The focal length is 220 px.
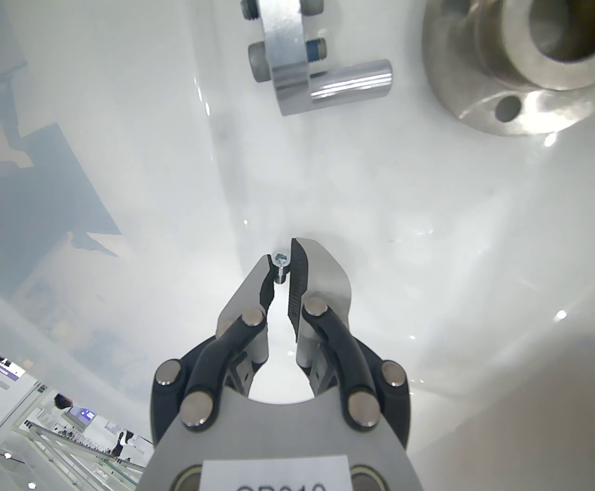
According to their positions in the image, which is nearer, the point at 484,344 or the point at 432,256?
the point at 432,256

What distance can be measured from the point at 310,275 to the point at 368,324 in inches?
3.19

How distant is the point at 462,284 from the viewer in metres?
0.107

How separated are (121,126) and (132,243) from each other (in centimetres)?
9.6

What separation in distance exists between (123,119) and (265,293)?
11.9 cm

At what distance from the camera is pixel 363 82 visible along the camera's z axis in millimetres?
67

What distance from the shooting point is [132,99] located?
10.5cm

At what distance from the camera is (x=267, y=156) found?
0.101 metres

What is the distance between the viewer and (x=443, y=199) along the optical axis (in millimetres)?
87

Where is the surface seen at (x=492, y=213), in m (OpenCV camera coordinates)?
(0.080, -0.012, 0.084)

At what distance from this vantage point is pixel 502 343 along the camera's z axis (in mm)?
122

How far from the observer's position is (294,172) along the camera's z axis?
102 millimetres

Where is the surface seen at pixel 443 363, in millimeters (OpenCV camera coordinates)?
(107, 84, 151)

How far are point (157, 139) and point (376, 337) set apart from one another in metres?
0.184

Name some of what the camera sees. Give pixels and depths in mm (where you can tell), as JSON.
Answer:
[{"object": "round steel flange", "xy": [507, 78]}, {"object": "small silver screw", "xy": [280, 272], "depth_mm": 125}, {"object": "rod", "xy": [353, 82], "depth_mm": 67}]

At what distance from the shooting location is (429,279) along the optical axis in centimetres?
11.2

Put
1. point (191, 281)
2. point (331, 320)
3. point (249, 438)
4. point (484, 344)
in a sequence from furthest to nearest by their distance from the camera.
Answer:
point (191, 281), point (484, 344), point (331, 320), point (249, 438)

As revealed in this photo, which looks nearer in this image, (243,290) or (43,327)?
(243,290)
